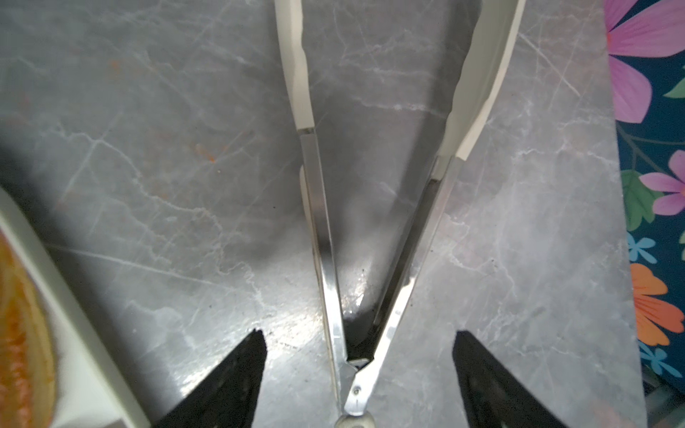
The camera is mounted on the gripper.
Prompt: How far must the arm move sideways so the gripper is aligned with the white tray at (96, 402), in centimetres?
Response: In the left-right direction, the white tray at (96, 402) is displaced from the claw by 12.1 centimetres to the left.

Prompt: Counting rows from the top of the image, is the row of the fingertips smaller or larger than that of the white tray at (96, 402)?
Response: The row number is smaller for the fingertips.

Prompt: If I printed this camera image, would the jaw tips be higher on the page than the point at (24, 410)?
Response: Yes.

